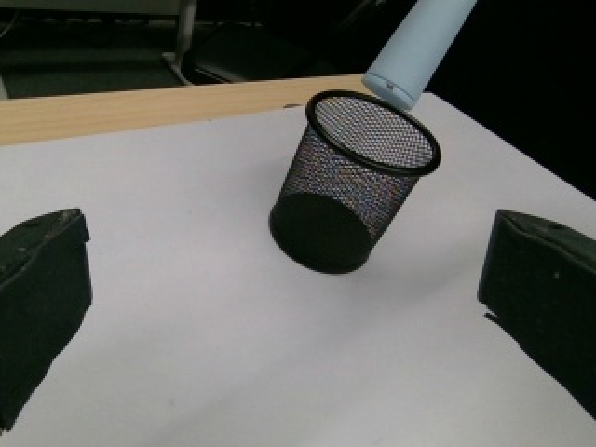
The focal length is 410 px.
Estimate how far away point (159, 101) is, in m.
0.441
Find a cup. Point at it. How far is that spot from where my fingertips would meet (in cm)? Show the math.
Where the fingertips would meet: at (294, 230), depth ≈ 11.2 cm
Cup: at (352, 164), depth ≈ 23.1 cm
Ahead = object depth − fingertip depth = 23.1 − 11.2 = 11.9 cm
Right of the fingertips ≈ 4.4 cm
Down from the fingertips ≈ -3.6 cm
Straight-line distance = √(ahead² + right² + down²) = √(11.9² + 4.4² + (-3.6)²) = 13.2 cm
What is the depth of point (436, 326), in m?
0.283
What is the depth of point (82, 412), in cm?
18.9
